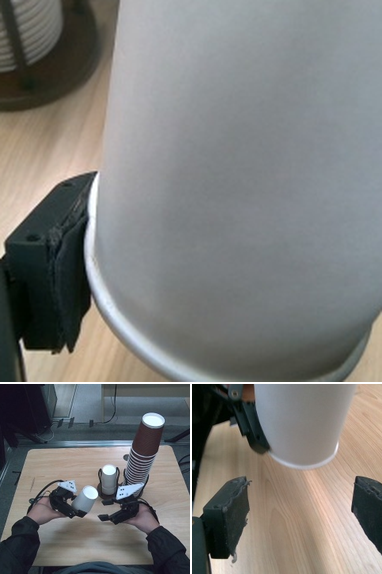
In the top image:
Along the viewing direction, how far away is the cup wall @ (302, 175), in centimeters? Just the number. 5.0
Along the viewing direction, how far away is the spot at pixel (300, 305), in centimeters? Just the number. 6.3
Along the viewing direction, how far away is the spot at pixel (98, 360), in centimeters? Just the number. 17.5
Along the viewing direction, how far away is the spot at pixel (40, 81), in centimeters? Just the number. 21.0
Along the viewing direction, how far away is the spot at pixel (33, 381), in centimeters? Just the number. 16.7
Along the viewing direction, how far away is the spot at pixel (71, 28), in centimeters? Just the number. 22.6
